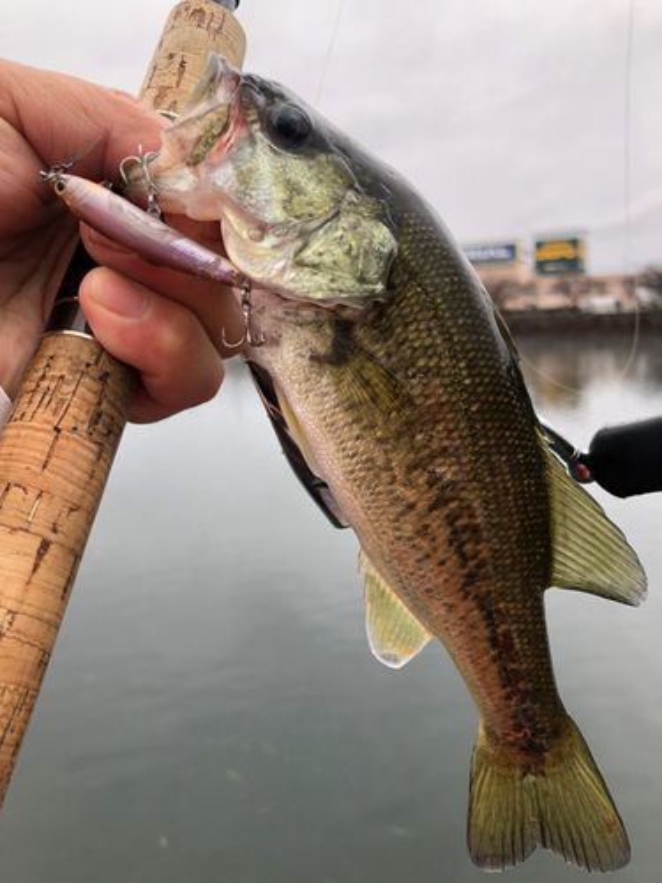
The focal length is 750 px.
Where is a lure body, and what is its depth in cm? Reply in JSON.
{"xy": [142, 232], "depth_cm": 17.7}
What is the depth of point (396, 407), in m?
0.206
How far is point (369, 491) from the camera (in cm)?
20.8
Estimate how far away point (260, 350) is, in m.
0.203
